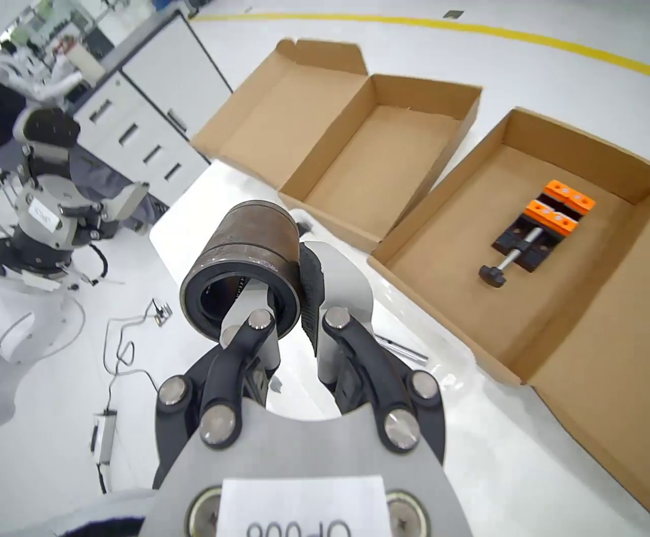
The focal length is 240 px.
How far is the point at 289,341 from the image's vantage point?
1.309ft

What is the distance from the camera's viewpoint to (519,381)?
0.754 ft

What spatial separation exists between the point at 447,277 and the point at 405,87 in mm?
370

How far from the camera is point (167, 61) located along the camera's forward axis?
0.992 meters

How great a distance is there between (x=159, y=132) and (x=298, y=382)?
1330mm

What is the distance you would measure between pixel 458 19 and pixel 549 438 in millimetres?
2448

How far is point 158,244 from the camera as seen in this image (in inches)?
23.52

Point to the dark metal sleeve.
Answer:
(243, 254)

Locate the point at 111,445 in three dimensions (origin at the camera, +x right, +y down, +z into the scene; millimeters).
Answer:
(-1164, 1036, 1269)

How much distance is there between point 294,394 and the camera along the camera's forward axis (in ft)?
1.202

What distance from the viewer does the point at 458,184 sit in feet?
1.240

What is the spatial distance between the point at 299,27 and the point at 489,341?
116.97 inches

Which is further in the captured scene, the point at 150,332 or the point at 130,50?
the point at 150,332

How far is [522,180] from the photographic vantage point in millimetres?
352

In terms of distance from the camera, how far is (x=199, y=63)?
1072 mm

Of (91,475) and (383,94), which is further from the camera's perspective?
(91,475)

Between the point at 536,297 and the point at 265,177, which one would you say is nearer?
the point at 536,297

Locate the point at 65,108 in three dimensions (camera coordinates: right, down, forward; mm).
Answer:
(-1057, -650, 910)
